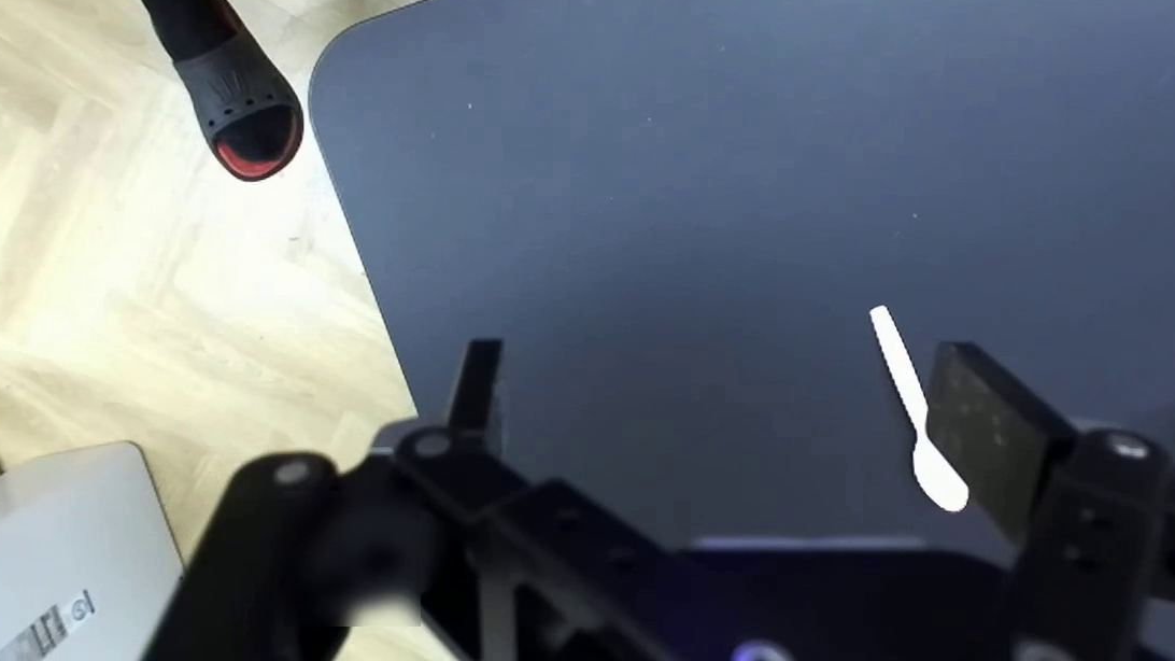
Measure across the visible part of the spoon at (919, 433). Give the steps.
Real size ≈ 14.5 cm
Opposite edges: (871, 324), (954, 512)
Size in pixels = √((954 − 871)² + (512 − 324)²) = 206 px
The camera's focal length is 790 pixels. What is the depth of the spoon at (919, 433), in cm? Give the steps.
Distance = focal length × real size / size in pixels = 790 × 14.5 / 206 = 55.6 cm
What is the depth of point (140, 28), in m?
1.270
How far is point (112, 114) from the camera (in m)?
1.299
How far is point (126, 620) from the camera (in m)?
1.287
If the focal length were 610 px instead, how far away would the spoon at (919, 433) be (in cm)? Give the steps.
Distance = focal length × real size / size in pixels = 610 × 14.5 / 206 = 42.9 cm
